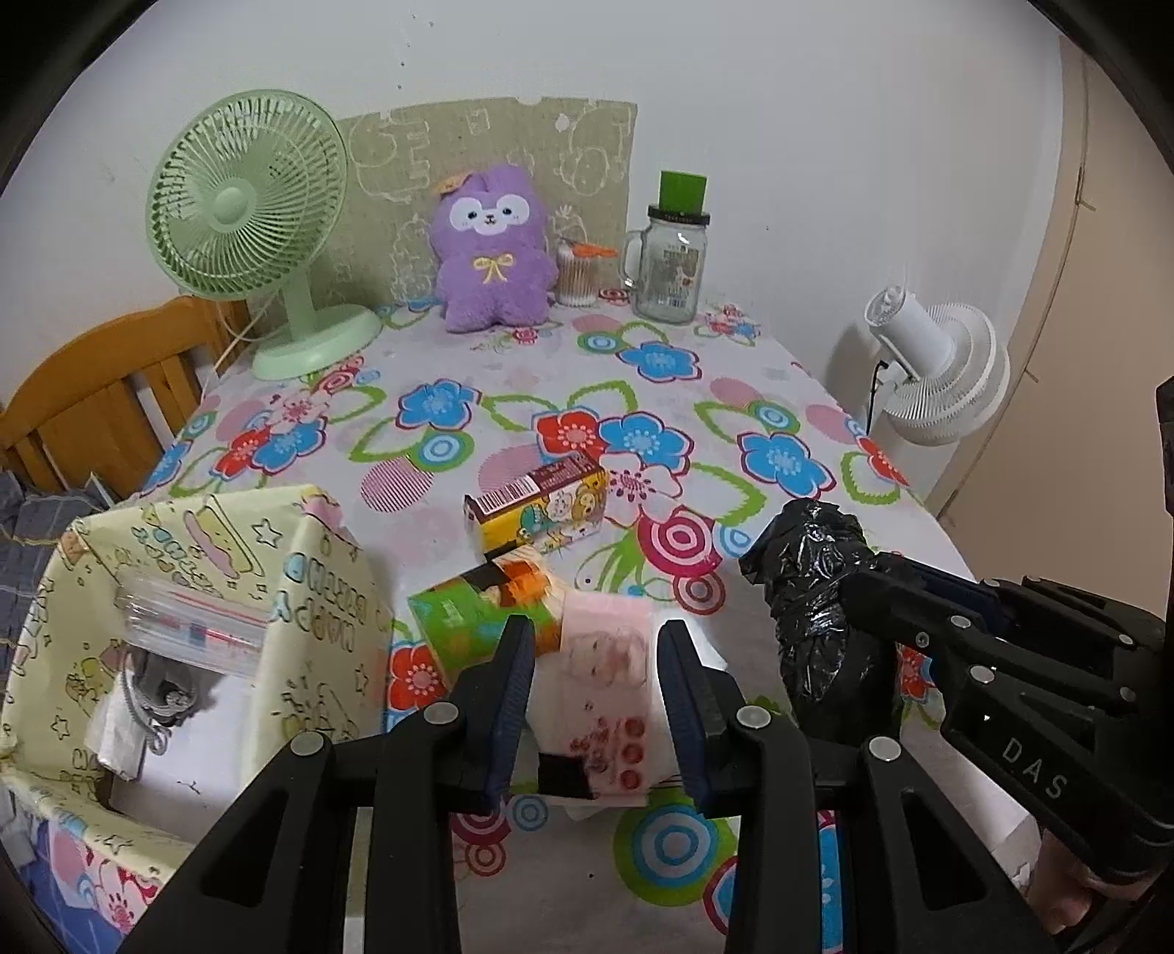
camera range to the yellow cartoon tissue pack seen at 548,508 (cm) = 22.5
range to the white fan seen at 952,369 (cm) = 53.9
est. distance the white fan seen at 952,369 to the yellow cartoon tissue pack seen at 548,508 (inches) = 28.7
